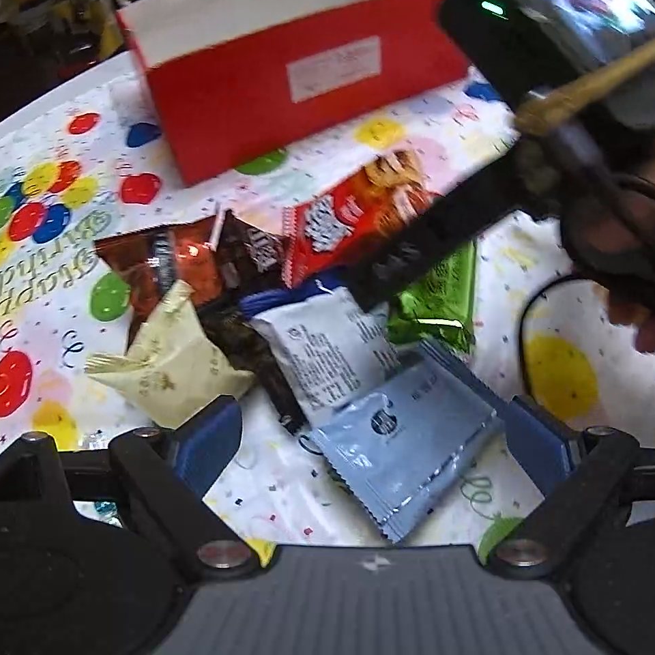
[request] In this photo, which edge of the pale blue packet at x=404, y=441 faces toward the small yellow snack packet at x=173, y=370: left or right?
[A] left
[B] right
[reply] A
[request] If the image is given a quarter turn counterclockwise, would the pale blue packet at x=404, y=441 end up above or below the small yellow snack packet at x=173, y=370?
[A] above
[B] below
[reply] A
